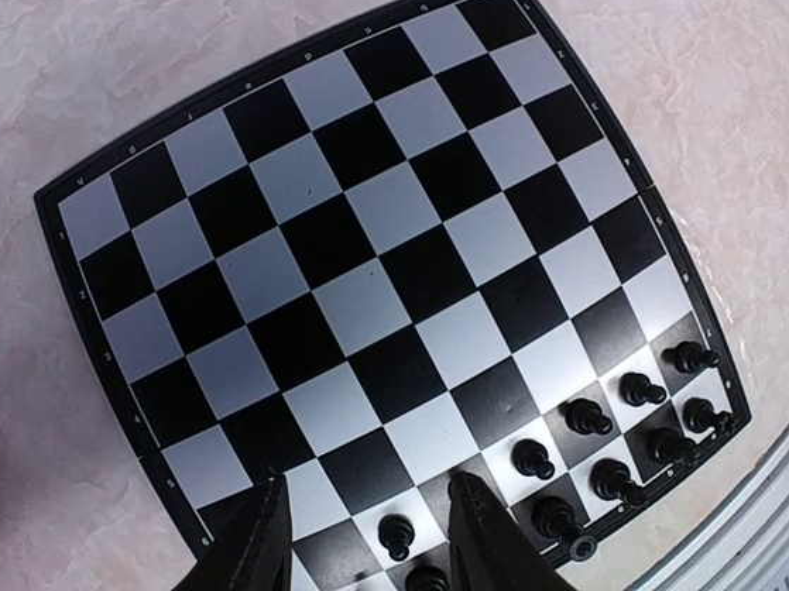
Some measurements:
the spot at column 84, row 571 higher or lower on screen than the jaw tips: lower
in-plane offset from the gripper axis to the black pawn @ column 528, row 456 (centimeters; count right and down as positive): (7, 8)
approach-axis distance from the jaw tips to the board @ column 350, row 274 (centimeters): 12
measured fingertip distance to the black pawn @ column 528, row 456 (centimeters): 13
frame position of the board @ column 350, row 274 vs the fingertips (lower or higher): higher
